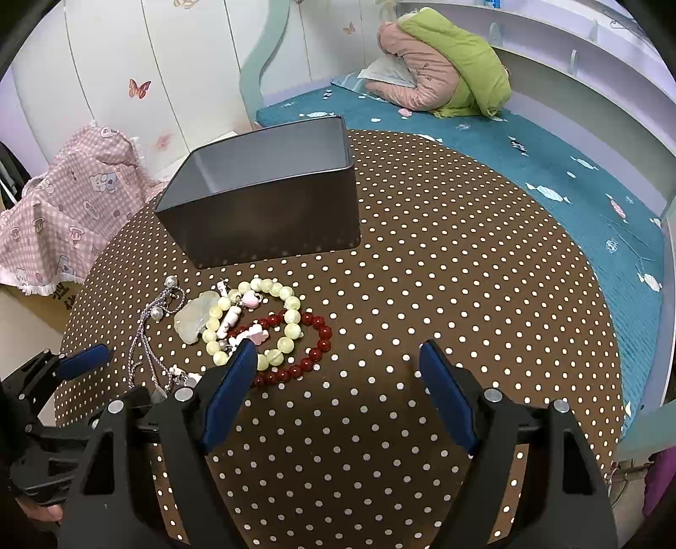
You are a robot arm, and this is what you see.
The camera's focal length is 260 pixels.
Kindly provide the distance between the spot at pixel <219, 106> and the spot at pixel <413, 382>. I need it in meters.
~1.498 meters
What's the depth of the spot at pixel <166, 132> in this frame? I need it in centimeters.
~99.0 centimeters
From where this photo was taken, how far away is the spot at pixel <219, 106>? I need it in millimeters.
~1069 millimeters
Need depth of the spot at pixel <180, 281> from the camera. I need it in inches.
~7.8 inches
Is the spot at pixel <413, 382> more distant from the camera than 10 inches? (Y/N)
N
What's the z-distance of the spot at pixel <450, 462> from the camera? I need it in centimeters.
~10.3 centimeters
